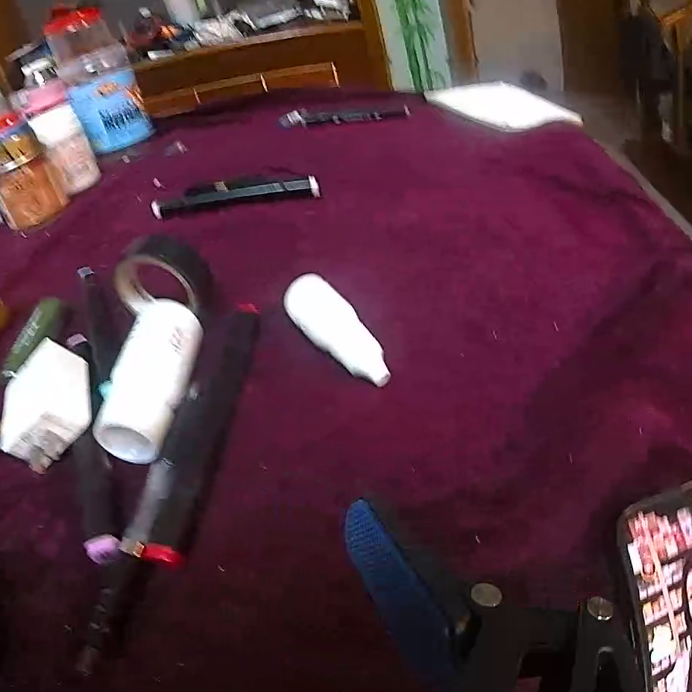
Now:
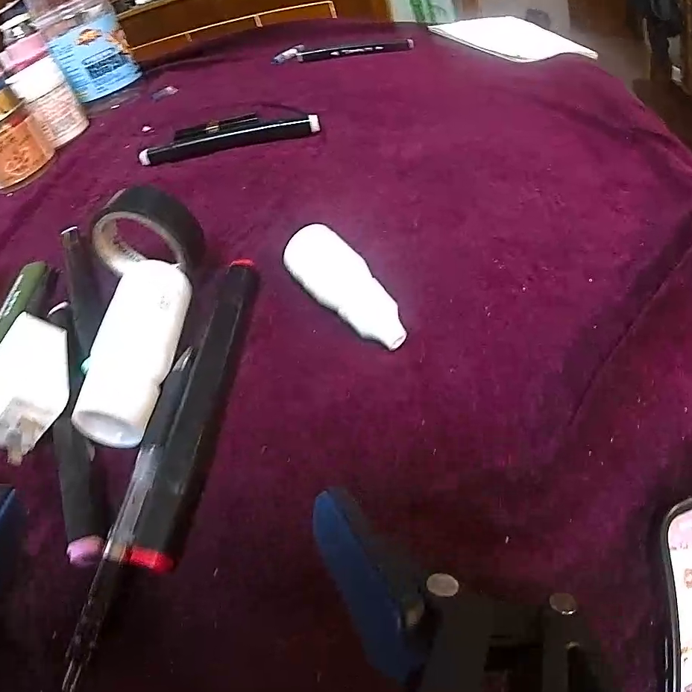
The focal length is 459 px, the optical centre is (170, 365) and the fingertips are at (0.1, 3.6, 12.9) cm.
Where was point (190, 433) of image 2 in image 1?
[200, 451]
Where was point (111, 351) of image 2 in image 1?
[132, 377]
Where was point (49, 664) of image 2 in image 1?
[62, 649]
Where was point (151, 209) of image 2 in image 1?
[169, 255]
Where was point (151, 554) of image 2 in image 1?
[165, 551]
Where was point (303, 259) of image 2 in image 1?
[301, 306]
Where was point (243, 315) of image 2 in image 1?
[248, 352]
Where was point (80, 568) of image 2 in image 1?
[97, 564]
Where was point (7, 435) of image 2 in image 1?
[29, 449]
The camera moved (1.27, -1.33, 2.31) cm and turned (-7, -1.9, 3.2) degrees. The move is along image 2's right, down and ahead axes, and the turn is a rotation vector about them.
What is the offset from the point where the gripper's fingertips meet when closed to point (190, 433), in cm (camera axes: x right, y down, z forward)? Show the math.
Match in image 1: (200, 451)
Lens distortion: small
With the camera's turn undone = (200, 451) rotated by (7, 1.9, -3.2) degrees = (218, 392)
Shift in y = 392 - 433 = -41 px
Pixels from centre = 392 - 365 = 27 px
Depth = (focal length * move down - pixels from centre * move ahead) / shift = (459 * (-1.33) - 27 * 2.31) / (-41) = (-610.47 - 62.37) / (-41) = -672.84 / (-41) = 16.4 cm
Right of the camera = (x - centre x) * depth / focal length = (190 - 170) * 16.4 / 459 = 0.7 cm
Down from the camera = (y - centre y) * depth / focal length = (433 - 365) * 16.4 / 459 = 2.4 cm
Offset = (right, down, depth) - fingertips = (0.7, 2.4, 16.4) - (0.1, 3.6, 12.9) = (0.6, -1.2, 3.5) cm
Would the fingertips close on that exact spot? no
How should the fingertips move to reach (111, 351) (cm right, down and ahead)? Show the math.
Match in image 1: (132, 377)
Lens distortion: small
With the camera's turn undone = (132, 377) rotated by (7, 1.9, -3.2) degrees = (146, 323)
Shift in x = 146 - 111 = 35 px
Pixels from centre = 146 - 170 = -24 px
Depth = (focal length * move right - pixels from centre * move ahead) / shift = (459 * 1.27 - (-24) * 2.31) / 35 = (582.93 - (-55.44)) / 35 = 638.37 / 35 = 18.2 cm
Right of the camera = (x - centre x) * depth / focal length = (111 - 170) * 18.2 / 459 = -2.3 cm
Down from the camera = (y - centre y) * depth / focal length = (351 - 365) * 18.2 / 459 = -0.6 cm
Offset = (right, down, depth) - fingertips = (-2.3, -0.6, 18.2) - (0.1, 3.6, 12.9) = (-2.4, -4.2, 5.3) cm
Would the fingertips close on that exact spot? no
